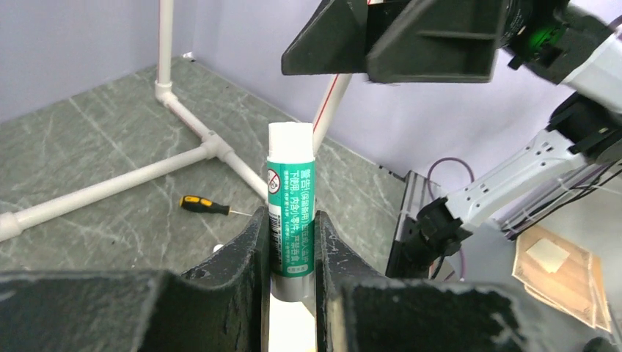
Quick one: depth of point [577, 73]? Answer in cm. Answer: 31.8 cm
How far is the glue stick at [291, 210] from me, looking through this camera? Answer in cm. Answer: 12.3 cm
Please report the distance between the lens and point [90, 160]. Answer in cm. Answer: 53.9 cm
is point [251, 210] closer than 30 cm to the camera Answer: no
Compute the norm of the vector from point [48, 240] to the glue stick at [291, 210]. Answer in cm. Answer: 47.5 cm
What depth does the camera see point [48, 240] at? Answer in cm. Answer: 43.1 cm
